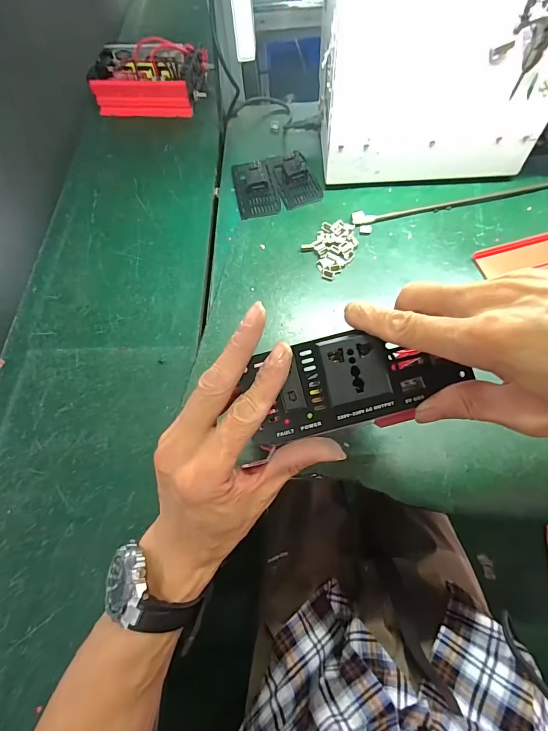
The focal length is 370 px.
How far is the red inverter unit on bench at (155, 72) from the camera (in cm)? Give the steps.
Edge pixels: (87, 76), (207, 79)
True span ≈ 25.4 cm
Span in the image = √((207 - 87)² + (79 - 76)²) = 120 px
Depth = focal length · true span / span in the image = 370 · 25.4 / 120 = 78.3 cm
